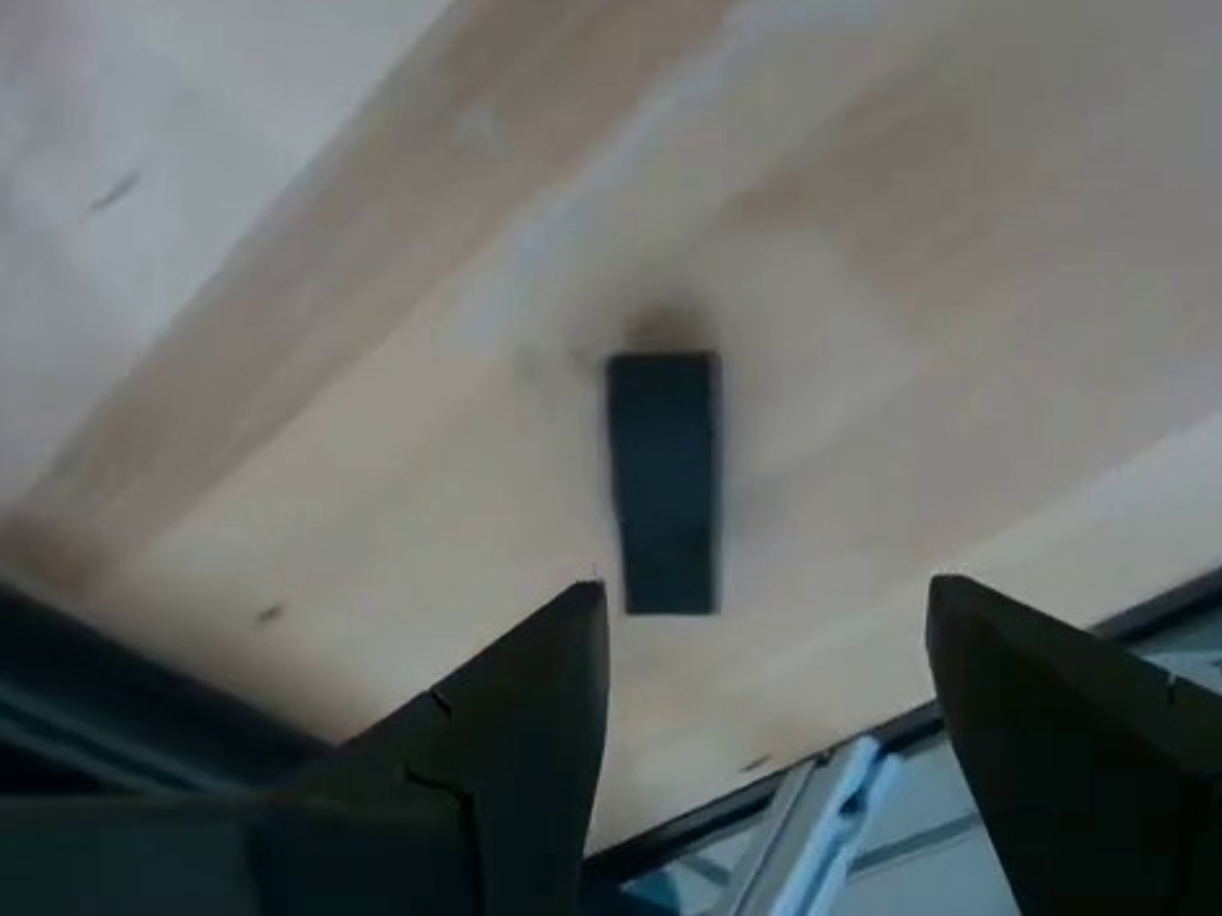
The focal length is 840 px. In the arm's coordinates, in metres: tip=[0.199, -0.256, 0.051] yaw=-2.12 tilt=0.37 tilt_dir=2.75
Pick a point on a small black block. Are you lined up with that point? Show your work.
Small black block: at (665, 481)
Going straight down, the gripper lands at: (719, 333)
Gap right in the picture ≈ -0.011 m
Gap up in the picture ≈ -0.023 m
Picture right, in the arm's axes = (cos(yaw), sin(yaw)) = (cos(-2.12), sin(-2.12)) = (-0.522, -0.853)
Picture up, in the arm's axes = (-sin(yaw), cos(yaw)) = (0.853, -0.522)
Move = gap right · picture right + gap up · picture up = -0.011 · (-0.522, -0.853) + (-0.023) · (0.853, -0.522) = (-0.014, 0.021) m
Goal = tip + move = (0.199, -0.256) + (-0.014, 0.021) = (0.185, -0.235) m
Length of the move = √((-0.014)² + 0.021²) = 0.025 m
Lined up (within 0.02 m)? 0.025 ≥ 0.02, so no
